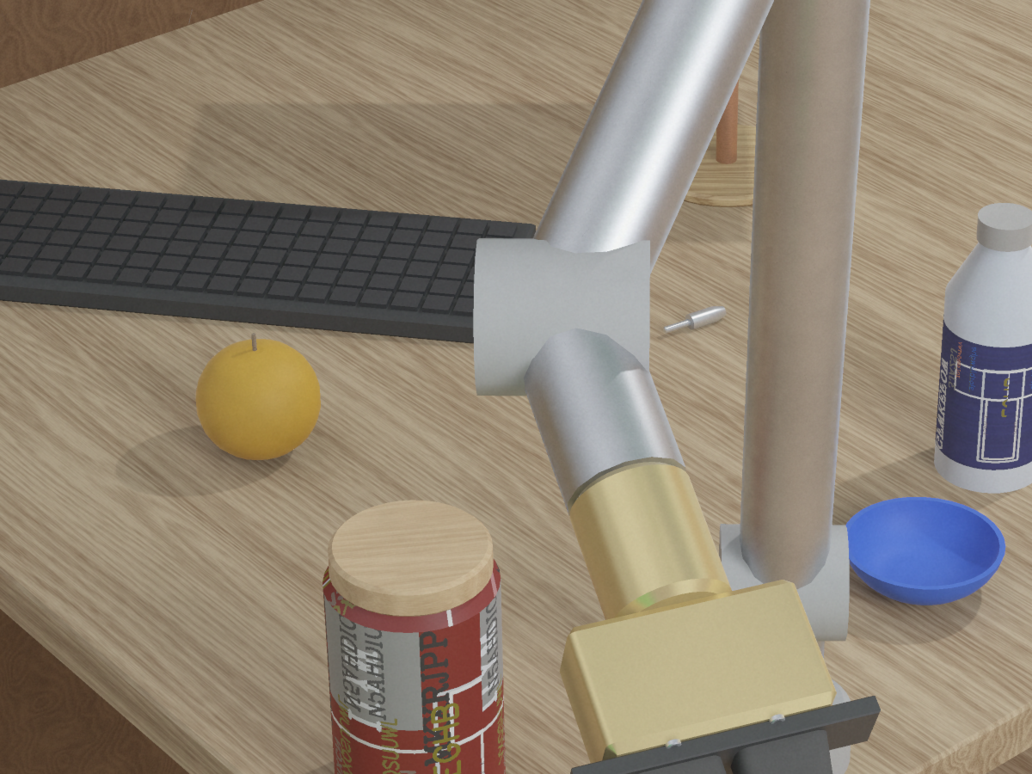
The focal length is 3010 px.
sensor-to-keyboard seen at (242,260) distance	184 centimetres
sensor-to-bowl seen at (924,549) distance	159 centimetres
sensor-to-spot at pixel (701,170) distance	195 centimetres
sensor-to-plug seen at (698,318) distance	179 centimetres
